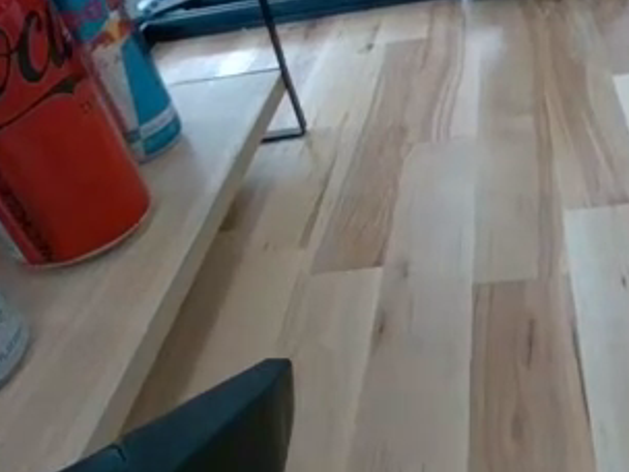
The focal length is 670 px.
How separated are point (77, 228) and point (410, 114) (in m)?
0.230

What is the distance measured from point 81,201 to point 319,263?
11.0 cm

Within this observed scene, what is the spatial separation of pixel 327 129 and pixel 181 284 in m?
0.203

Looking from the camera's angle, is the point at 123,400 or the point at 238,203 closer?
the point at 123,400

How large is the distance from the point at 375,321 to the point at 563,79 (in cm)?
23.9

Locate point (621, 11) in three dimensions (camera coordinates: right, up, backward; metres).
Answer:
(0.238, 0.176, -0.495)

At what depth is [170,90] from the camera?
46.3 centimetres

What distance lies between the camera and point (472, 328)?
10.90 inches

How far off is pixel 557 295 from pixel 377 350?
81 mm

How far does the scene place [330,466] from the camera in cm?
24.3

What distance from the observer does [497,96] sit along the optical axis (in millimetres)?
436

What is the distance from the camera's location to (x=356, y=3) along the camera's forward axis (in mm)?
642

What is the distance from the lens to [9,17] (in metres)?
0.263

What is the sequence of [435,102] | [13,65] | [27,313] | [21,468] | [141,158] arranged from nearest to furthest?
[21,468]
[13,65]
[27,313]
[141,158]
[435,102]

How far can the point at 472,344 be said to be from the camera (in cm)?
26.9

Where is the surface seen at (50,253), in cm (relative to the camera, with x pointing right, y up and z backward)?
(-10.8, -0.8, -30.7)

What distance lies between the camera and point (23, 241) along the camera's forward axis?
305mm

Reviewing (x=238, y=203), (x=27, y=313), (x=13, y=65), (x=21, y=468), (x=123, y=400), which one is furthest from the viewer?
(x=238, y=203)

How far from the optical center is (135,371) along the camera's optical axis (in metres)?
0.256

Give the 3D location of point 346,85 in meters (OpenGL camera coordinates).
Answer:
(0.026, 0.112, -0.511)

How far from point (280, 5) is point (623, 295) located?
19.46 inches

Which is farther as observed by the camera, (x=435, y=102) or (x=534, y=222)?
(x=435, y=102)

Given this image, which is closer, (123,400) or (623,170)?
(123,400)
